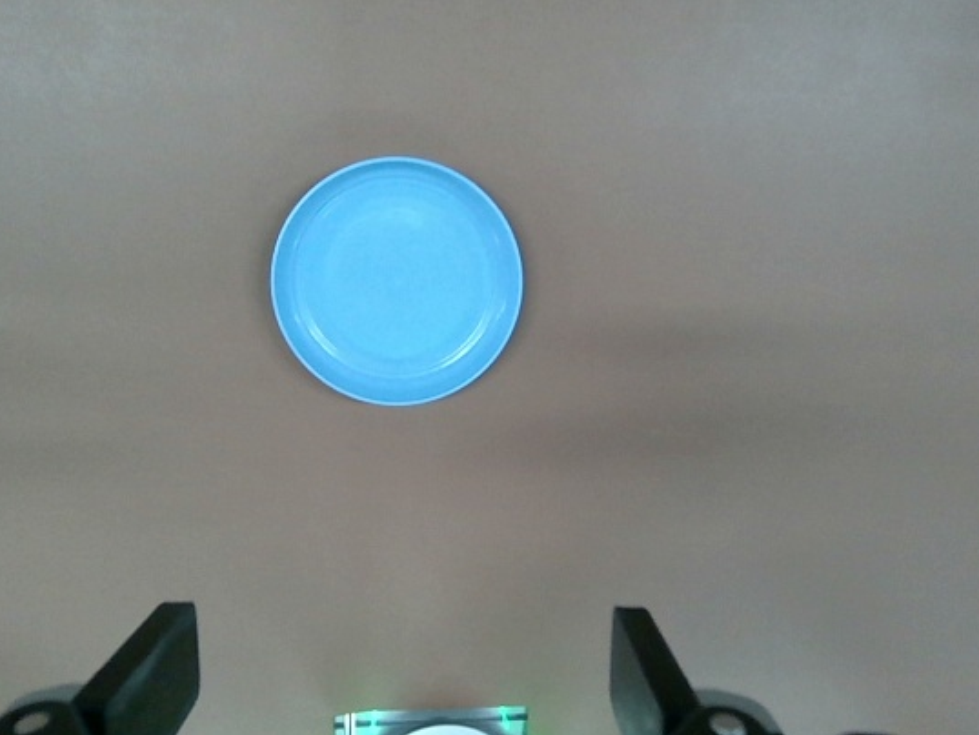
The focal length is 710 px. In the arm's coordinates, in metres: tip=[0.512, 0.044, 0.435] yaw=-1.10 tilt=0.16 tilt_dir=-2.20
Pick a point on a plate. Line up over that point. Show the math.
Plate: pixel (393, 262)
Going straight down, the gripper lands at: (399, 304)
Error right in the picture ~ -0.004 m
Error up in the picture ~ 0.034 m
Picture right, in the arm's axes = (cos(yaw), sin(yaw)) = (cos(-1.10), sin(-1.10)) = (0.454, -0.891)
Picture up, in the arm's axes = (-sin(yaw), cos(yaw)) = (0.891, 0.454)
Move = error right * picture right + error up * picture up = -0.004 * (0.454, -0.891) + 0.034 * (0.891, 0.454) = (0.028, 0.019) m
New position = tip + move = (0.512, 0.044) + (0.028, 0.019) = (0.540, 0.063) m
Length of the move = sqrt(0.028**2 + 0.019**2) = 0.034 m
Lined up to begin with (within 0.02 m)? 0.034 >= 0.02, so no
